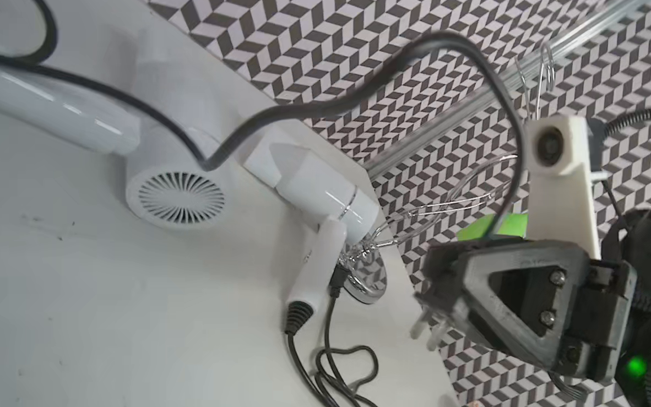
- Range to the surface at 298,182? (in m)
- About 0.485 metres
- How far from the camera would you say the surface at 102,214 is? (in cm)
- About 32.3 centimetres
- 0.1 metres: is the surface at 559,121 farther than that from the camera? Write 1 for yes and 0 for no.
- 1
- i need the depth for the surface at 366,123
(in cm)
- About 84.8 centimetres
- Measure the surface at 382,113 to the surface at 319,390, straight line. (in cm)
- About 60.0 centimetres
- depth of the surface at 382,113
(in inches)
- About 32.9 inches
